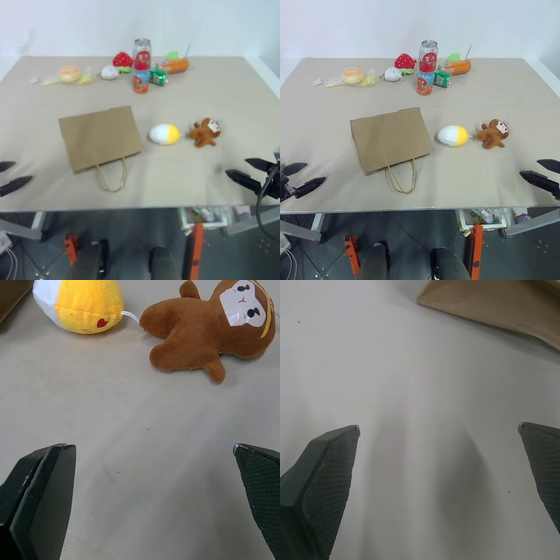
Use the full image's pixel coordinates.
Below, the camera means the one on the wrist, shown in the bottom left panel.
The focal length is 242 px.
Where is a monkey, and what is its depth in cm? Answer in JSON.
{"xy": [211, 326], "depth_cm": 18.8}
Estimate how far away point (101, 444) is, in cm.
17.1
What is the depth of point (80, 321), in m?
0.227
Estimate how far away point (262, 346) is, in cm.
19.4
